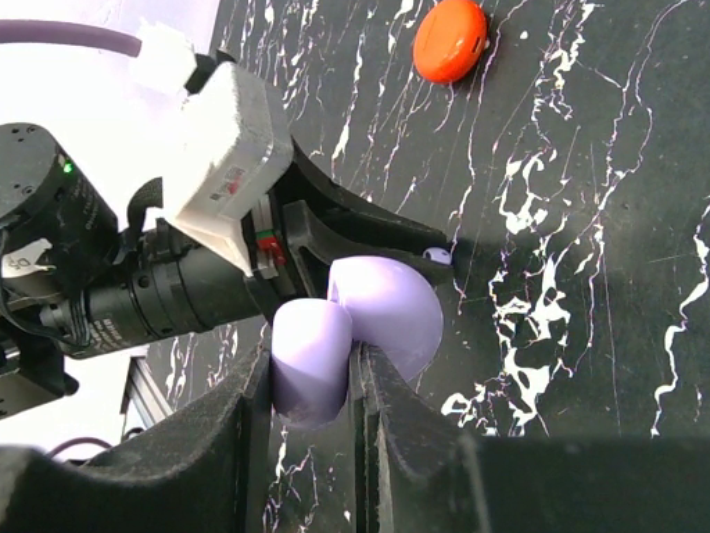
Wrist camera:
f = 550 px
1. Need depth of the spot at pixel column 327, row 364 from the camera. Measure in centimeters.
The camera is 12.8 cm from the spot at pixel column 327, row 364.
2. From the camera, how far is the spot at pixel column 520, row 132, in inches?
Roughly 11.6 in.
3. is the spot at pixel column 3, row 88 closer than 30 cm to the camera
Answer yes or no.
no
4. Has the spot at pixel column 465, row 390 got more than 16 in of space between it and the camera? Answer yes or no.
no
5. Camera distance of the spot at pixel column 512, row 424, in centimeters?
It's about 27.0 cm away.
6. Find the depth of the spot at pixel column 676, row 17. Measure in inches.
About 9.4 in from the camera.
